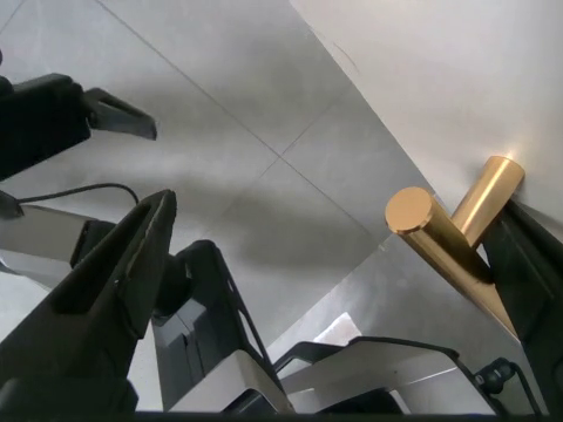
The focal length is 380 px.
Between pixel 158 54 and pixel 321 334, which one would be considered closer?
pixel 158 54

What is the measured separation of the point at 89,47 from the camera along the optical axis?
492 millimetres

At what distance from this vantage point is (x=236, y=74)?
57.2 cm

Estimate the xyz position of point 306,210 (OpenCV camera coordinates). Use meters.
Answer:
(0.051, -0.002, 0.763)

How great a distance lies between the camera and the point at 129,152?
585mm

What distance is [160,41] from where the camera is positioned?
0.516m

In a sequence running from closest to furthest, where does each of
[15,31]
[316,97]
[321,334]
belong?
[15,31] < [316,97] < [321,334]

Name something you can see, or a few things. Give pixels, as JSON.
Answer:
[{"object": "handle", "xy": [443, 229]}]

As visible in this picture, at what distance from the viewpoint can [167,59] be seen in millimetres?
532

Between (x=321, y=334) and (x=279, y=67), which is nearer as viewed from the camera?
(x=279, y=67)

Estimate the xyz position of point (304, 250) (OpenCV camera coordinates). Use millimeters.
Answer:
(50, 84, 825)

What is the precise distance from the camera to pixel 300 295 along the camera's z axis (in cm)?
91.0

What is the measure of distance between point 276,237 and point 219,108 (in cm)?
29.2

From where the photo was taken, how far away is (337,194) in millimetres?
768

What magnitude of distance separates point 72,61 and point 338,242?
592 millimetres

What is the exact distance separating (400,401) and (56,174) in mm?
582

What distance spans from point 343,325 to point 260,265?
10.24 inches

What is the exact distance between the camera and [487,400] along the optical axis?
443 mm
